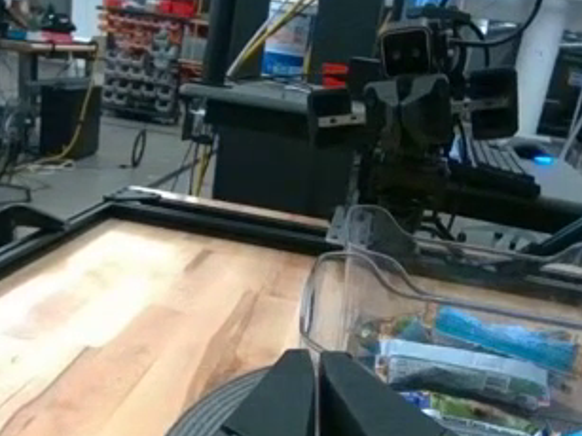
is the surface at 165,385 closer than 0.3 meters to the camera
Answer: No.
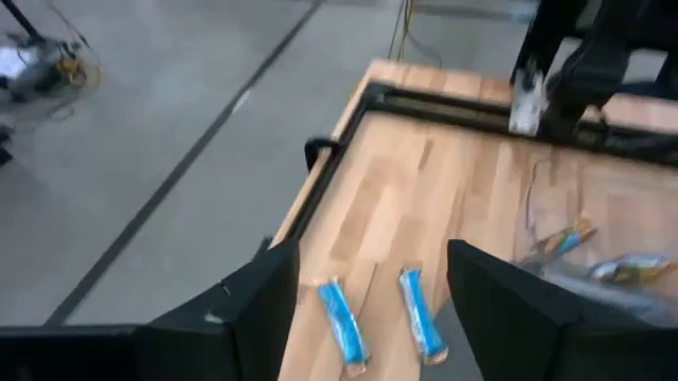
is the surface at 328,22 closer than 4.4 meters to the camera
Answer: Yes.
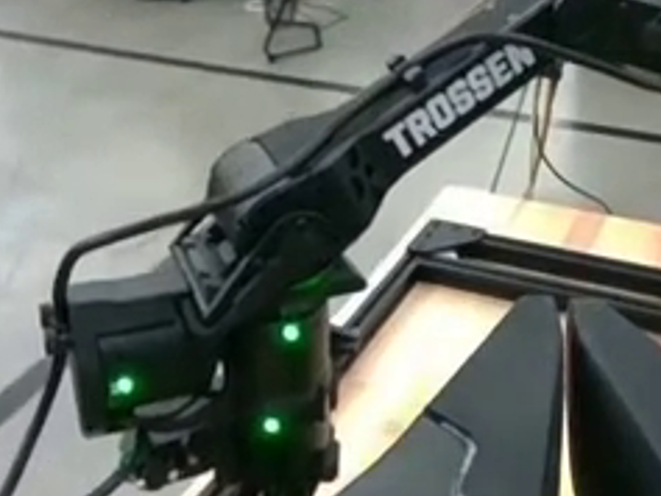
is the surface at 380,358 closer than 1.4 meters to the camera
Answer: Yes.
